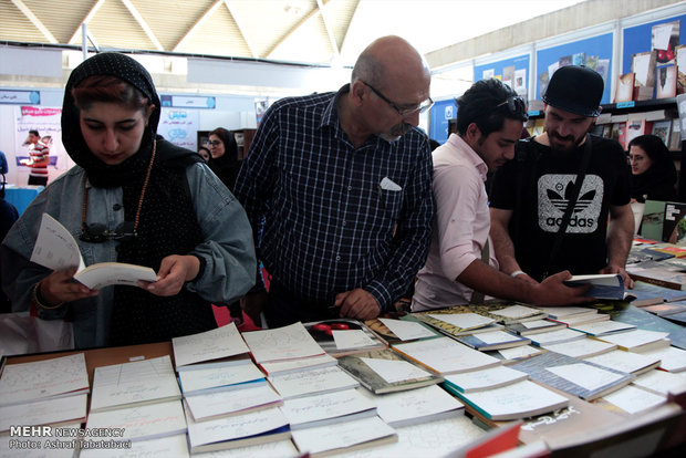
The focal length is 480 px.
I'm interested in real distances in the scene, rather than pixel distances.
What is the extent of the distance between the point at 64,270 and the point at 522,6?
8.32 m

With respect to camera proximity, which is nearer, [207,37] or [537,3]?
[537,3]

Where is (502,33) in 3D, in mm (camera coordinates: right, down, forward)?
(2626, -3208, 7809)

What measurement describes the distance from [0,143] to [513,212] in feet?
41.9

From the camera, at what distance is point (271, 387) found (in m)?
1.15

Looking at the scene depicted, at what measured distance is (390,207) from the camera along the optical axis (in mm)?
1836

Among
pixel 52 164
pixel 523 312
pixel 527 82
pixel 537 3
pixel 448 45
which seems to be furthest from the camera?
pixel 52 164

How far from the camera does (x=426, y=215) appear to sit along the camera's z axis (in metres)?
1.90

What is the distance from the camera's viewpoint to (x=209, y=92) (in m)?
13.9

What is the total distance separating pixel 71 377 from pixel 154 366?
192 millimetres

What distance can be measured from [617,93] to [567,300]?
369cm

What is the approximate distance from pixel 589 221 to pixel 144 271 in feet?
6.59

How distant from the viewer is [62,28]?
44.2 feet

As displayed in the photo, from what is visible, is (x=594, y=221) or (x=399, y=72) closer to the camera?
(x=399, y=72)

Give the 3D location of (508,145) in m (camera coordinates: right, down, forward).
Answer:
(0.72, -0.36, 2.07)

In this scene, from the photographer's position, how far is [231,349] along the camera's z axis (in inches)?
52.9

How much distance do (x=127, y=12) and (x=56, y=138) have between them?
468 cm

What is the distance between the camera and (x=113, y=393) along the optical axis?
3.65ft

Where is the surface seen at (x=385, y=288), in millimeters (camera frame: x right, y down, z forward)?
(160, 223, 1791)

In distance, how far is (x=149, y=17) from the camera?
14.0 meters

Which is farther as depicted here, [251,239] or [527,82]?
[527,82]

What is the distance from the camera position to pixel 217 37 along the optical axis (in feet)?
49.6

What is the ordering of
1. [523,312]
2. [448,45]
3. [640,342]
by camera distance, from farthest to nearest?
1. [448,45]
2. [523,312]
3. [640,342]
